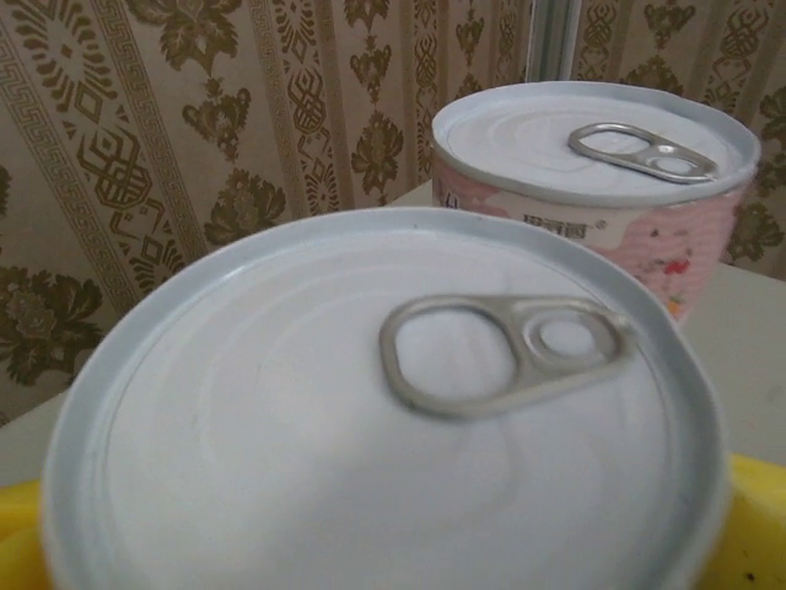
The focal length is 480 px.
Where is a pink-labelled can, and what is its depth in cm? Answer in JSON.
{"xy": [634, 172], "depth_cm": 10.0}
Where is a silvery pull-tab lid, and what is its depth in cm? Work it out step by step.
Location: (667, 160)
Endpoints: (573, 130), (716, 173)
Apparent size = √((716 − 573)² + (173 − 130)²) = 149 px
True size ≈ 3.2 cm
Depth = focal length × true size / apparent size = 480 × 3.2 / 149 = 10.3 cm
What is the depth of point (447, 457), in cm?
7.7
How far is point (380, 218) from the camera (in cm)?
11.4
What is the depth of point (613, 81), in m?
0.55
